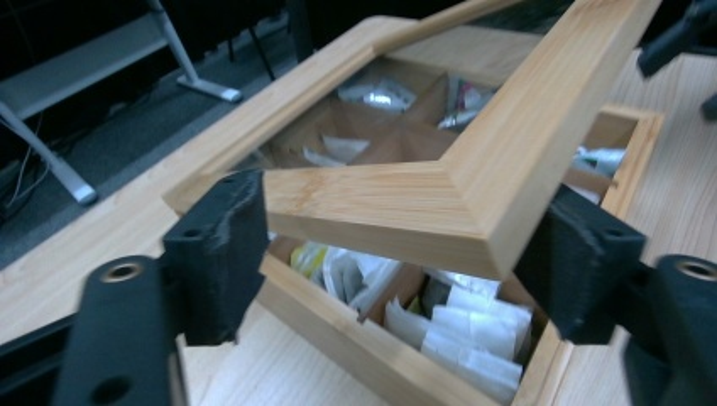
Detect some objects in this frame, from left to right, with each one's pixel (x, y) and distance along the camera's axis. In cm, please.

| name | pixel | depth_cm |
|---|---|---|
| metal desk frame | [26, 93] | 145.7 |
| yellow packet | [306, 259] | 21.9 |
| white tea bag packet | [345, 151] | 29.2 |
| wooden compartment box | [393, 369] | 14.9 |
| white tea bag packet | [411, 329] | 16.4 |
| white tea bag packet | [476, 330] | 17.6 |
| white tea bag packet | [487, 288] | 18.8 |
| white tea bag packet | [498, 378] | 14.4 |

